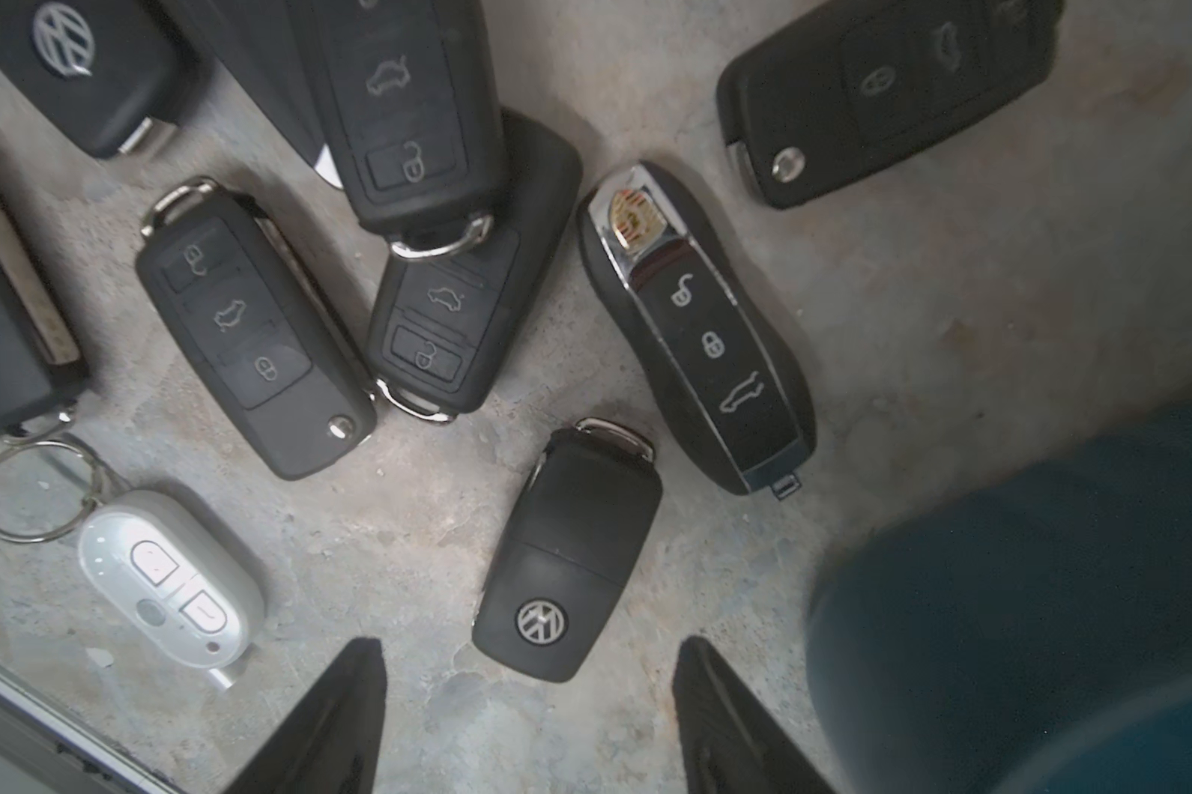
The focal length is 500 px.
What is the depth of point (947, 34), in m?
0.102
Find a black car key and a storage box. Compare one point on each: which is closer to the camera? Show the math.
Black car key: at (566, 556), depth ≈ 13.0 cm
Storage box: at (1041, 596), depth ≈ 9.9 cm
Comparison: 9.9 < 13.0
Closer to the camera: storage box
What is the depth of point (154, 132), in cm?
12.0
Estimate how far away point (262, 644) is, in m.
0.160
